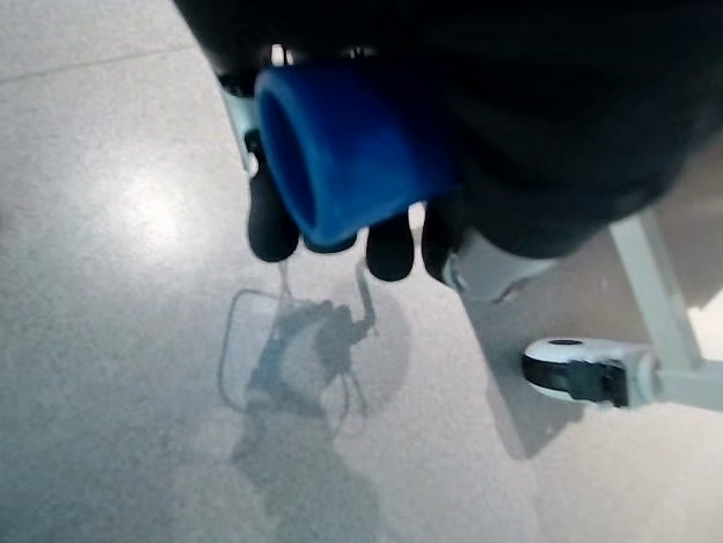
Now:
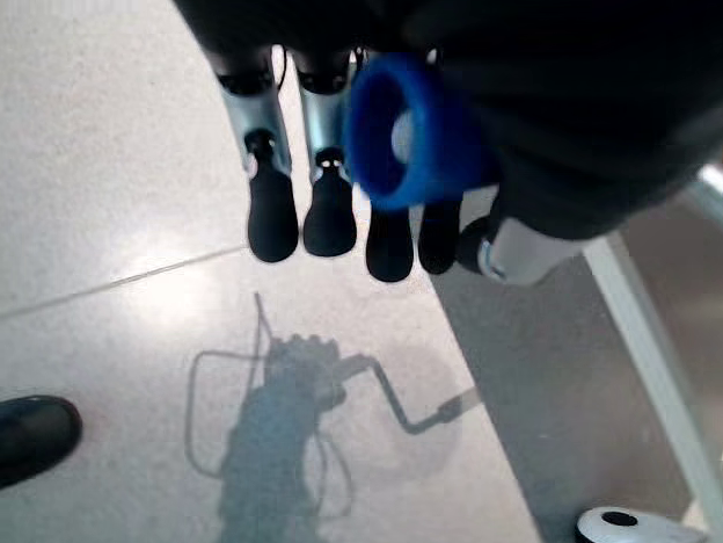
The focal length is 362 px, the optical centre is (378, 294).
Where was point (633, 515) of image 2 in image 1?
[578, 340]
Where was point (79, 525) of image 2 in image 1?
[3, 310]
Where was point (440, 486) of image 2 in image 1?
[388, 308]
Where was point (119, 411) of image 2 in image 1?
[36, 204]
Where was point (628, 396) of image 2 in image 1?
[593, 243]
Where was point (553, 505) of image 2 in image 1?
[504, 335]
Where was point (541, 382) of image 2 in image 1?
hidden
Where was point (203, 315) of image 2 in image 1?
[121, 115]
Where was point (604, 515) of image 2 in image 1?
[550, 342]
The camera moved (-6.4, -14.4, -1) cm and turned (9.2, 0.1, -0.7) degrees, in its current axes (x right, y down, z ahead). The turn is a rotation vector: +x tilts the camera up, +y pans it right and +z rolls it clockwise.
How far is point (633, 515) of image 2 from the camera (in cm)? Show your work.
In image 1: (578, 340)
Lens distortion: small
Without the rotation = (578, 340) rotated by (-9.2, -0.1, 0.7) degrees = (583, 403)
Shift in y = 403 − 515 = -112 px
Pixels from centre = 403 − 294 = 109 px
Depth = (focal length × move down − pixels from centre × move ahead) / shift = (362 × (-14.4) − 109 × (-1)) / (-112) = (-5212.8 − (-109)) / (-112) = -5103.8 / (-112) = 45.6 cm
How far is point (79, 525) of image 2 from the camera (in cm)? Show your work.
In image 1: (3, 310)
Lens distortion: small
Without the rotation = (3, 310) rotated by (-9.2, -0.1, 0.7) degrees = (-6, 365)
Shift in y = 365 − 525 = -160 px
Pixels from centre = 365 − 294 = 71 px
Depth = (focal length × move down − pixels from centre × move ahead) / shift = (362 × (-14.4) − 71 × (-1)) / (-160) = (-5212.8 − (-71)) / (-160) = -5141.8 / (-160) = 32.1 cm
